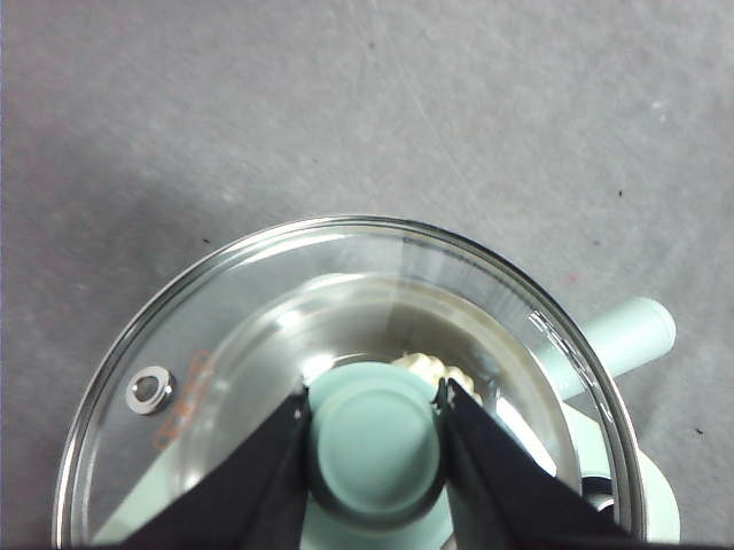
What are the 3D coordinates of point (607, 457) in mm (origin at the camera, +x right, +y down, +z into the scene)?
(68, 54, 155)

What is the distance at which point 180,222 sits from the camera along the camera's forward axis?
0.38 meters

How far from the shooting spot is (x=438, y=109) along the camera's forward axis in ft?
1.42

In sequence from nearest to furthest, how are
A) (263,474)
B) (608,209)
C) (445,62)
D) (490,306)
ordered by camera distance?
(263,474) < (490,306) < (608,209) < (445,62)

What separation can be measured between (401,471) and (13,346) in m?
0.34

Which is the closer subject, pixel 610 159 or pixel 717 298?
pixel 717 298

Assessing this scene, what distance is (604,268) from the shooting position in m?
0.40

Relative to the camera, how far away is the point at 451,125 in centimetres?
42.9

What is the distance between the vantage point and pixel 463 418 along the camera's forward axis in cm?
10.0

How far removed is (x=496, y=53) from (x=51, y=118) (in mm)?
368

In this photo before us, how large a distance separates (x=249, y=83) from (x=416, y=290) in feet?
1.04

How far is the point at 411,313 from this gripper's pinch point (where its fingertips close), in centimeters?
6.0

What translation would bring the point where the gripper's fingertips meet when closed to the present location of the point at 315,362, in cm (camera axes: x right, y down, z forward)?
(-2.0, -0.2, 4.0)

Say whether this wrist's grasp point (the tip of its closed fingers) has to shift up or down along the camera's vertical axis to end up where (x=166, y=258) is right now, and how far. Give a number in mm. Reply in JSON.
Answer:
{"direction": "up", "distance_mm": 42}

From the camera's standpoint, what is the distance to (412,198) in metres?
0.40

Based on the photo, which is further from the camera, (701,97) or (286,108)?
(701,97)

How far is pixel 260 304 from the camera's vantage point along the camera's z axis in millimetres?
163

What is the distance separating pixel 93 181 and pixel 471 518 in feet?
1.26

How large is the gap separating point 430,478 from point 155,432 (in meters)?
0.08

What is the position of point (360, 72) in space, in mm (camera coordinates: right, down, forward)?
(-13, -171, 440)

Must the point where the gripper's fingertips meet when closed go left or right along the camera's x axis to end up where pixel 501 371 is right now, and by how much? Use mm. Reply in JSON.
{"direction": "right", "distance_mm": 42}

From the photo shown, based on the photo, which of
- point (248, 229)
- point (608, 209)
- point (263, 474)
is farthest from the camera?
point (608, 209)

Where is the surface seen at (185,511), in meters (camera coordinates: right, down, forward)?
(-0.027, 0.034, 0.074)

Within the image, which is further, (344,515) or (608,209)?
(608,209)

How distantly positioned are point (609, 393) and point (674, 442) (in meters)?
0.25

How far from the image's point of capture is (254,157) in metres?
0.40

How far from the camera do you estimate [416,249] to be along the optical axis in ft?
0.58
